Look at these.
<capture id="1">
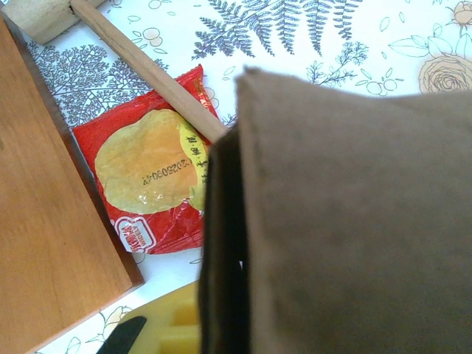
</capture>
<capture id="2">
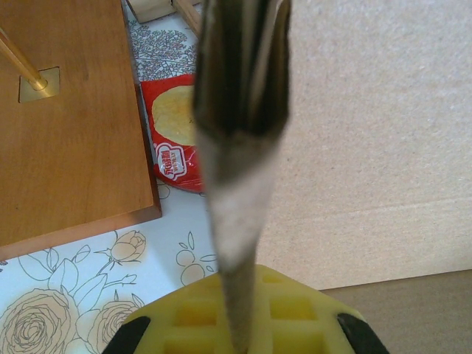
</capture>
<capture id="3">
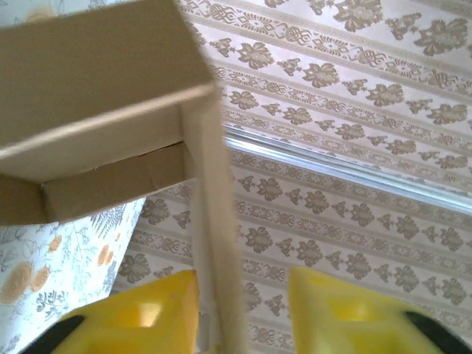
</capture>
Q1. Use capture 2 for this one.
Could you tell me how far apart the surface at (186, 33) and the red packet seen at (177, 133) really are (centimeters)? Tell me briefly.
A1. Best guess: 11.7cm.

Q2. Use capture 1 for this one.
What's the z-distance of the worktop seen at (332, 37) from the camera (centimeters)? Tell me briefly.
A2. The camera is 18.9cm from the worktop seen at (332, 37).

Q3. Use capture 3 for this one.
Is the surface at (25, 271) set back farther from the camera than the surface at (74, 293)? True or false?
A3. false

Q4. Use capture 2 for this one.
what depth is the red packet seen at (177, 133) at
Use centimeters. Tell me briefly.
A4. 15.7cm, roughly.

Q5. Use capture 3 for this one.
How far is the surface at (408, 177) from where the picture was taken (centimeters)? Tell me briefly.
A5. Looks like 82.3cm.

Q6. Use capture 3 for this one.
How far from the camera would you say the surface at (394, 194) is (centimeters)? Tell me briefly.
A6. Close to 84.4cm.

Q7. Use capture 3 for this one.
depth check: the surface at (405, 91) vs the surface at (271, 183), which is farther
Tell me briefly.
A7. It's the surface at (271, 183).

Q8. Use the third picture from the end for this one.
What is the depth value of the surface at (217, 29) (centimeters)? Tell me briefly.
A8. Roughly 19.1cm from the viewpoint.

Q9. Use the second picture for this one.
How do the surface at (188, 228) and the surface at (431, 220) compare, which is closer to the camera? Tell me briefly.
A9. Closer: the surface at (431, 220)

